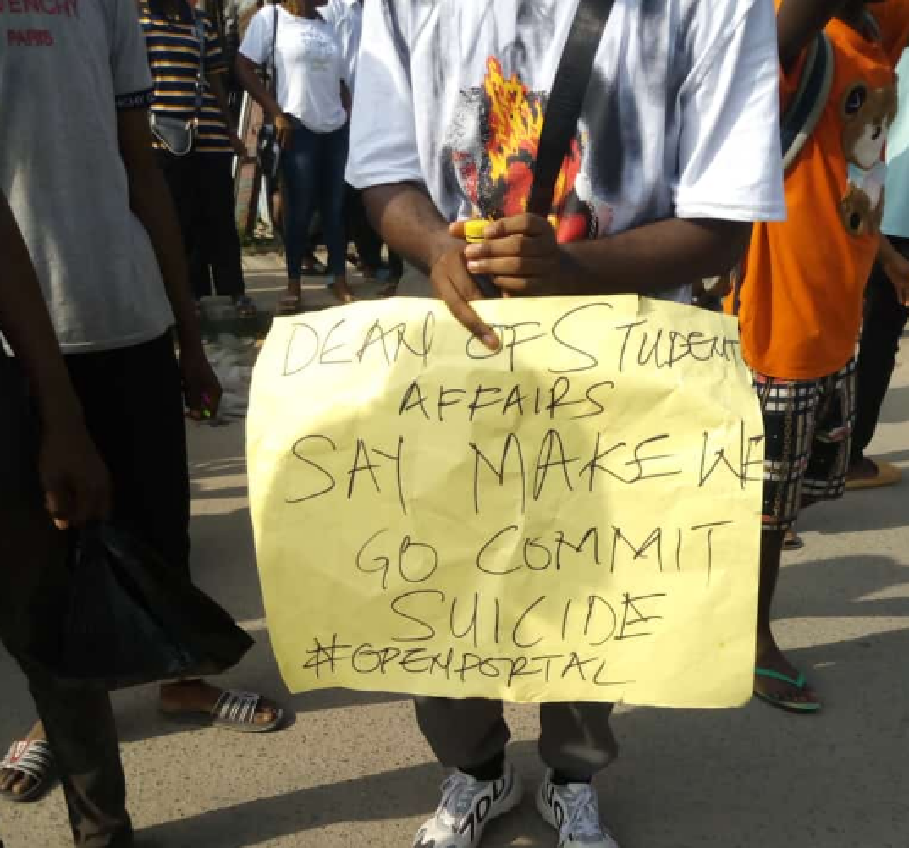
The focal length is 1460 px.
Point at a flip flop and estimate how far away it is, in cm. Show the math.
Location: (232, 713)
Edges: (163, 715), (283, 711)
Apparent size = sqrt((283 - 163)**2 + (715 - 711)**2) = 120 px
Actual size ~ 21.5 cm
Distance from the camera = focal length * actual size / apparent size = 1460 * 21.5 / 120 = 261.6 cm
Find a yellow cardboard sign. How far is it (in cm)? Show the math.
Location: (508, 500)
Edges: (249, 474), (757, 525)
Apparent size = sqrt((757 - 249)**2 + (525 - 474)**2) = 511 px
Actual size ~ 62.7 cm
Distance from the camera = focal length * actual size / apparent size = 1460 * 62.7 / 511 = 179.1 cm
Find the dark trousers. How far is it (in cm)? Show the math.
Location: (490, 735)
Edges: (420, 725), (617, 745)
Apparent size = sqrt((617 - 420)**2 + (745 - 725)**2) = 198 px
Actual size ~ 29.5 cm
Distance from the camera = focal length * actual size / apparent size = 1460 * 29.5 / 198 = 217.5 cm
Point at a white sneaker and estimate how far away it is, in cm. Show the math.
Location: (572, 814)
Edges: (542, 782), (605, 847)
Apparent size = sqrt((605 - 542)**2 + (847 - 782)**2) = 91 px
Actual size ~ 13.9 cm
Distance from the camera = focal length * actual size / apparent size = 1460 * 13.9 / 91 = 223.0 cm
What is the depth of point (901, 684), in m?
2.72
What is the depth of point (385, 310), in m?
1.81
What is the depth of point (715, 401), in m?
1.76
